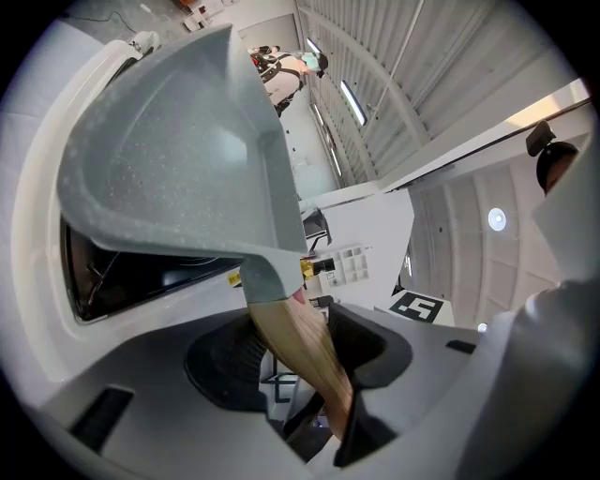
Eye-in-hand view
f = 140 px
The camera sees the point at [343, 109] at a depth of 308.3 centimeters.
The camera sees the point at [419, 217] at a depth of 538.2 centimeters.
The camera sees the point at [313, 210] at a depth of 248.9 centimeters.
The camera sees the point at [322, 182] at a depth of 556.9 centimeters.
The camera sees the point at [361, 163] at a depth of 359.0 centimeters.
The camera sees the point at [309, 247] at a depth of 256.9 centimeters.
